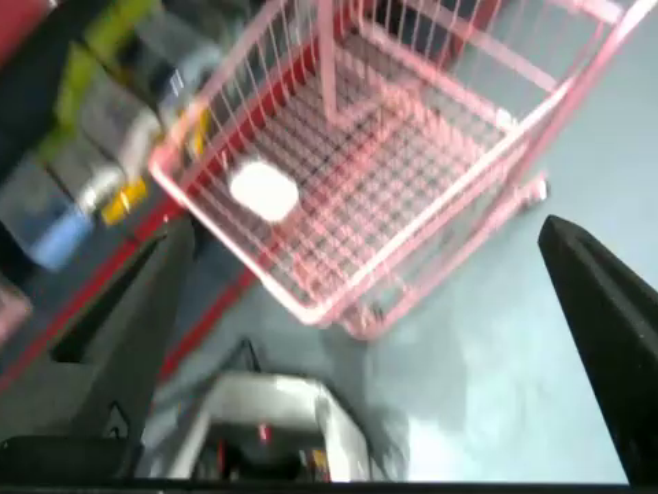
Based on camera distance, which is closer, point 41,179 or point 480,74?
point 41,179

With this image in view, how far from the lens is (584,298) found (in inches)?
3.97

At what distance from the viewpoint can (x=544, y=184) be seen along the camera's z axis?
1.142 m

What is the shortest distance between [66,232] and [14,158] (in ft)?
0.647

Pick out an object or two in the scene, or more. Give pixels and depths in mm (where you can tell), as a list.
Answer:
- tub [263, 191]: 604 mm
- cart [443, 179]

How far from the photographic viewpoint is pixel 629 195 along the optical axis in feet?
3.604

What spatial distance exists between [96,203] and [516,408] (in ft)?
3.201

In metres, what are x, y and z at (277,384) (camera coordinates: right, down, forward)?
(-0.109, 0.295, 0.958)

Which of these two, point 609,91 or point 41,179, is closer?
point 41,179

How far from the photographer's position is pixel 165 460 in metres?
0.985

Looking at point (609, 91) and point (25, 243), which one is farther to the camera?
point (609, 91)

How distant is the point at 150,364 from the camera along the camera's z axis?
96 mm

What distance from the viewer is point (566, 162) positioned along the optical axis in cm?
114.8

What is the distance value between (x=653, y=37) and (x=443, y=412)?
111.5 cm

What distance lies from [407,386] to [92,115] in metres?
0.877

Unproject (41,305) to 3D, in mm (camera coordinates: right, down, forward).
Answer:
(-537, 109, 836)

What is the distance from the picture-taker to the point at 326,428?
3.041ft

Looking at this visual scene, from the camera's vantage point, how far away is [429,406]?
3.445 feet
